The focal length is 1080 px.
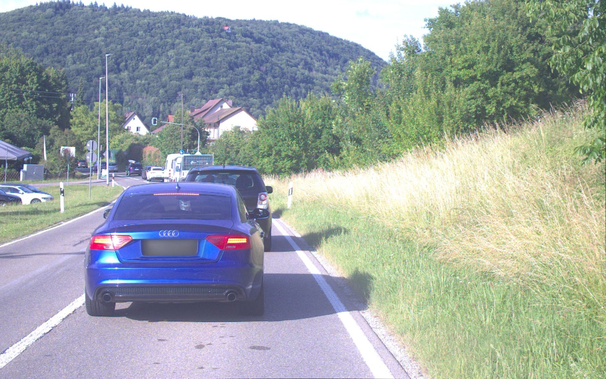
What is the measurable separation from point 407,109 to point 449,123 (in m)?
5.06

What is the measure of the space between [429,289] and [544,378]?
471 cm

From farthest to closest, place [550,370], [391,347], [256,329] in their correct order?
[256,329] > [391,347] > [550,370]

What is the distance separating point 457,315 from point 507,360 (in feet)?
7.51

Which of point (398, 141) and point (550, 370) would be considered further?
point (398, 141)

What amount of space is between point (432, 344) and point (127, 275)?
3.00 metres

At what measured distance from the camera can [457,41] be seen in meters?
47.7

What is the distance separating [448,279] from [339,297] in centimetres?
149

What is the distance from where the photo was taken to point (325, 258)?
19.1 metres

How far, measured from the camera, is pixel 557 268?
37.7ft

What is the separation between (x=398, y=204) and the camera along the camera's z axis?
25318 mm

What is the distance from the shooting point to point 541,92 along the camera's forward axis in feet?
154

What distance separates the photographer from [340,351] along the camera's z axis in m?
9.23

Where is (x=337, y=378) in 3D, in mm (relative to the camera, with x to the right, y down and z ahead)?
(273, 1430, 8098)

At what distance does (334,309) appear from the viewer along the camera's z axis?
39.4 feet

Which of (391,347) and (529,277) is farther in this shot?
(529,277)

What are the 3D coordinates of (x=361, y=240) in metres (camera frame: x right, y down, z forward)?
(1.03, 0.93, 18.35)

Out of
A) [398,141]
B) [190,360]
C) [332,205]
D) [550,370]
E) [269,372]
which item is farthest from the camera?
[398,141]

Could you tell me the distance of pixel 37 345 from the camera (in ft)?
31.0

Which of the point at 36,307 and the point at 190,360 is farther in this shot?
the point at 36,307

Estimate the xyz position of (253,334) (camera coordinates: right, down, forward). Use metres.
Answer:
(-0.45, 1.39, 10.17)

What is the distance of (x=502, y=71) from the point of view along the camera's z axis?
46.1 metres

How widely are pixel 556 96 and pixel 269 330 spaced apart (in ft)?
138
